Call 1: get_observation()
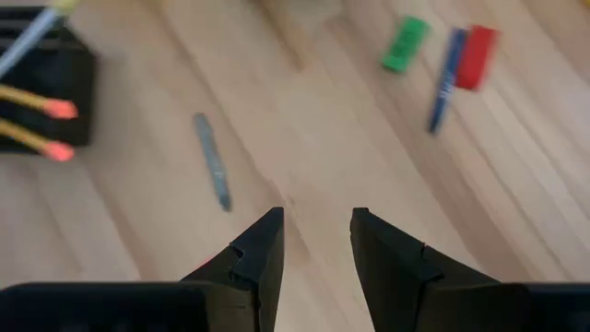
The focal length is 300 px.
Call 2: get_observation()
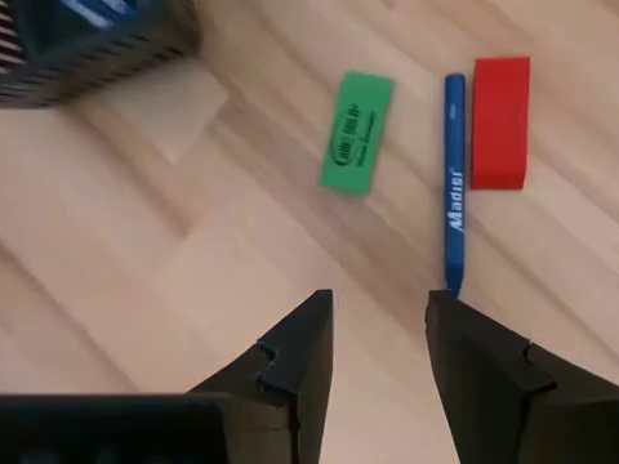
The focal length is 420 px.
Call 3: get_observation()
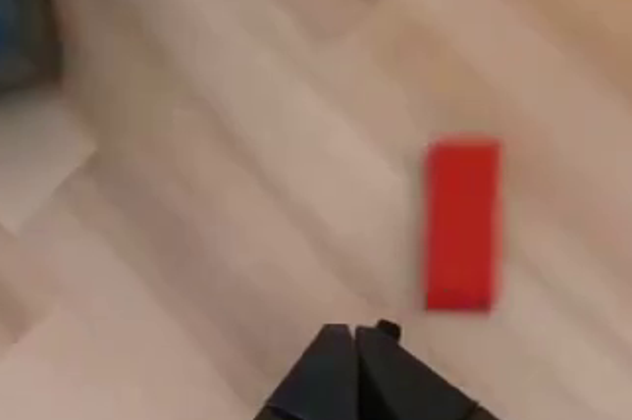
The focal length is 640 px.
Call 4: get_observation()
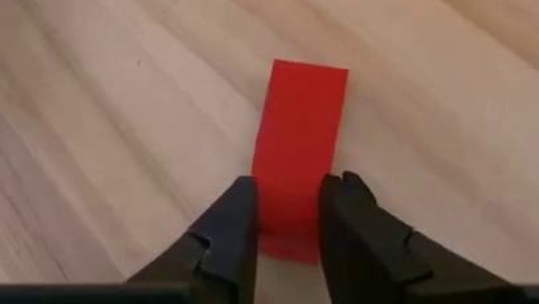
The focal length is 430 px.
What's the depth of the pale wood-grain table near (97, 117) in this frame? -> Estimated at 12.4 centimetres.
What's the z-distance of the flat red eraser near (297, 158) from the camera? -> The flat red eraser near (297, 158) sits about 10.8 centimetres away.
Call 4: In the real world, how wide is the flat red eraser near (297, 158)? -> Around 2.0 centimetres across.
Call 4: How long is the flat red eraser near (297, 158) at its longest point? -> Approximately 5.0 centimetres.
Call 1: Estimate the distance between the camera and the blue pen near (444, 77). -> It's about 24.1 centimetres away.
